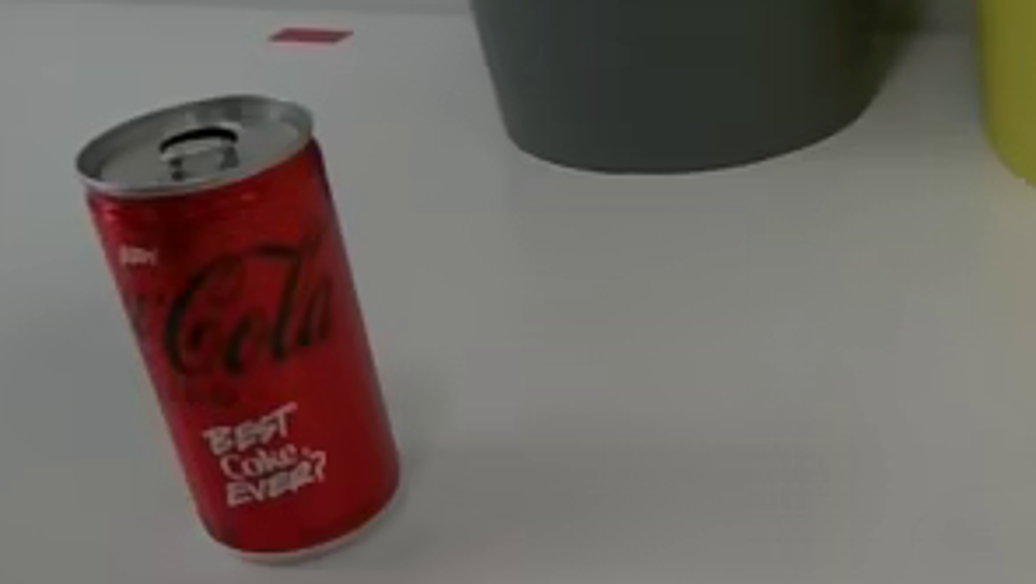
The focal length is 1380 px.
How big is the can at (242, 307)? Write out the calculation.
True size: about 10.9 cm
Edges: (183, 106), (316, 552)
Size in pixels = sqrt((316 - 183)^2 + (552 - 106)^2) = 465 px
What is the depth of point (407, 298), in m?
0.452
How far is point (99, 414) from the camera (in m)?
0.407
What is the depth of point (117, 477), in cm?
37.8
